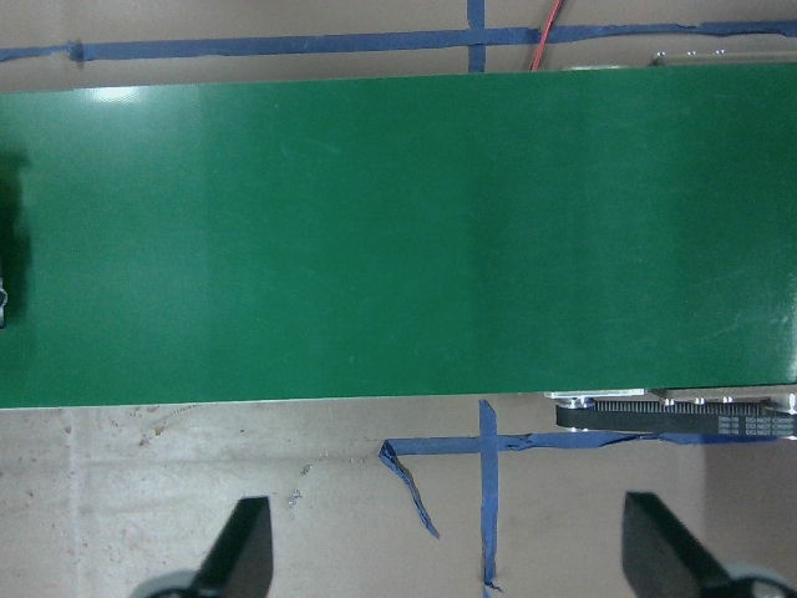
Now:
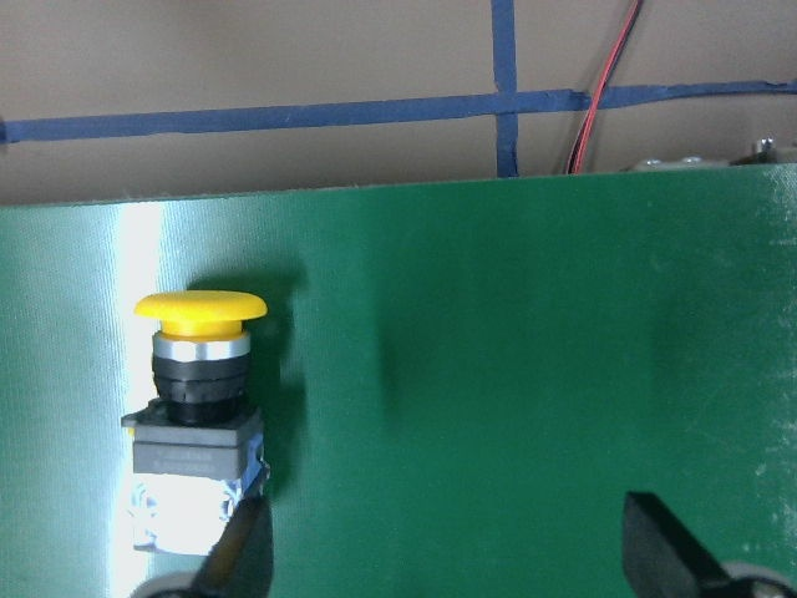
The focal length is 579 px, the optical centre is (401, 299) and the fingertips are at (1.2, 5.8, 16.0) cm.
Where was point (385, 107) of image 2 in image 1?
[382, 38]
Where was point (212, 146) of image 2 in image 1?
[247, 65]
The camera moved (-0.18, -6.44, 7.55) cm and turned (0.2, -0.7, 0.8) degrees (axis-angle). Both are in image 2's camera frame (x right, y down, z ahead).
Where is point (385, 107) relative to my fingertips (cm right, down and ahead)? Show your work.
Same point in image 1: (382, 38)
Lens distortion: small
Without the rotation = (382, 38) rotated by (-0.2, 0.7, -0.8) degrees = (385, 41)
Disparity in y = 41 - 107 = -66 px
Pixels from centre = 41 - 299 = -258 px
Depth = (focal length * move down - pixels from centre * move ahead) / disparity = (579 * (-6.44) - (-258) * 7.55) / (-66) = (-3728.76 - (-1947.9)) / (-66) = -1780.86 / (-66) = 27.0 cm
Right of the camera = (x - centre x) * depth / focal length = (385 - 401) * 27.0 / 579 = -0.7 cm
Down from the camera = (y - centre y) * depth / focal length = (107 - 299) * 27.0 / 579 = -9.0 cm
Offset = (right, down, depth) - fingertips = (-0.7, -9.0, 27.0) - (1.2, 5.8, 16.0) = (-1.9, -14.8, 11.0) cm
Would the fingertips close on that exact spot? no
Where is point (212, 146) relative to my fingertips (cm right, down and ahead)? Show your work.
Same point in image 1: (247, 65)
Lens distortion: small
Without the rotation = (247, 65) rotated by (-0.2, 0.7, -0.8) degrees = (252, 70)
Disparity in y = 70 - 146 = -76 px
Pixels from centre = 70 - 299 = -229 px
Depth = (focal length * move down - pixels from centre * move ahead) / disparity = (579 * (-6.44) - (-229) * 7.55) / (-76) = (-3728.76 - (-1728.95)) / (-76) = -1999.81 / (-76) = 26.3 cm
Right of the camera = (x - centre x) * depth / focal length = (212 - 401) * 26.3 / 579 = -8.6 cm
Down from the camera = (y - centre y) * depth / focal length = (146 - 299) * 26.3 / 579 = -6.9 cm
Offset = (right, down, depth) - fingertips = (-8.6, -6.9, 26.3) - (1.2, 5.8, 16.0) = (-9.8, -12.7, 10.3) cm
Would the fingertips close on that exact spot? no
